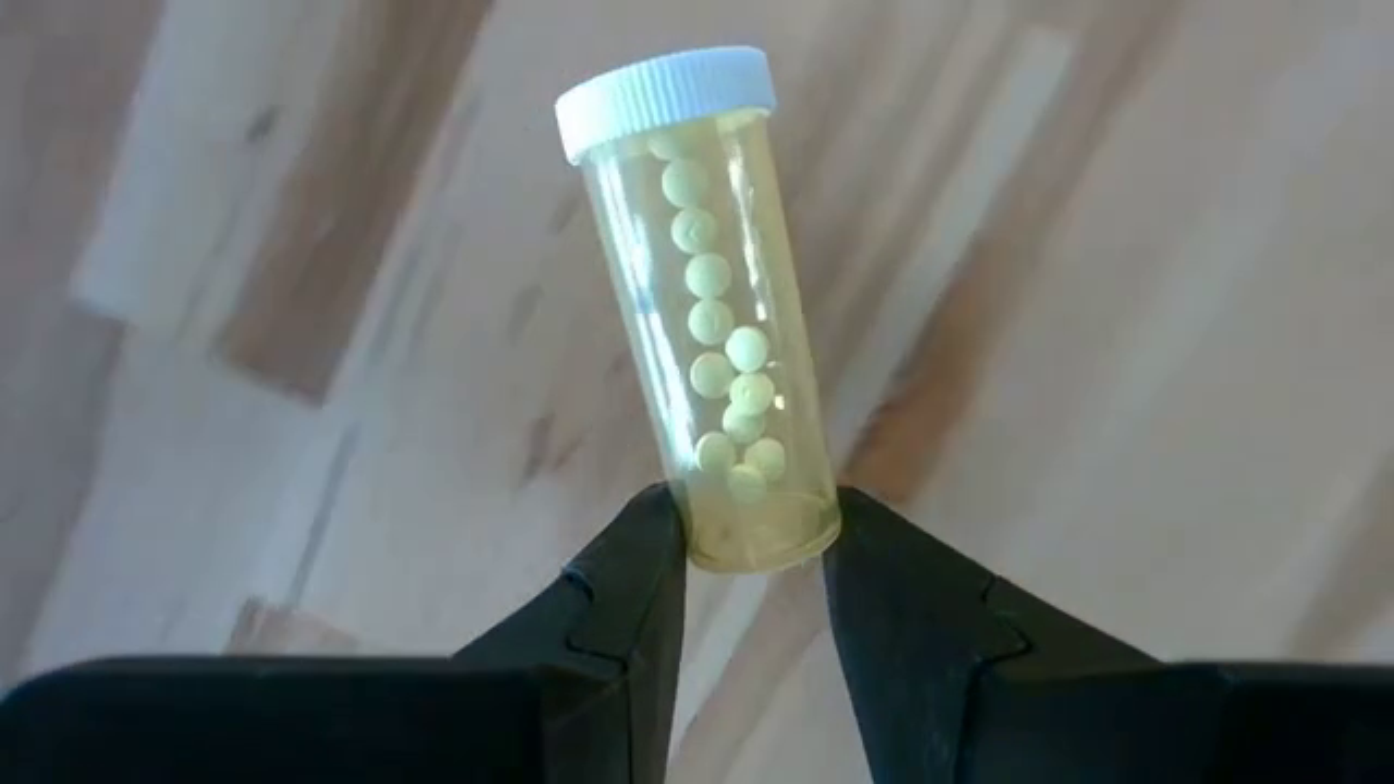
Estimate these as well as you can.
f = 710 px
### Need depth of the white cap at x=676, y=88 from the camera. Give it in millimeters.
Depth: 82 millimeters.

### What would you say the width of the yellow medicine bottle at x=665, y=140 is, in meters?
Something like 0.023 meters.

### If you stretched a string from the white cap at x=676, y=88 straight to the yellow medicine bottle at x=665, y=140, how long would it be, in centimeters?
Roughly 0.6 centimeters.

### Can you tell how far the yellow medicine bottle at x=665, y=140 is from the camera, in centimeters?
Estimated at 8.5 centimeters.

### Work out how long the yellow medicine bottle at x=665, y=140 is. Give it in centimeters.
Somewhere around 6.5 centimeters.

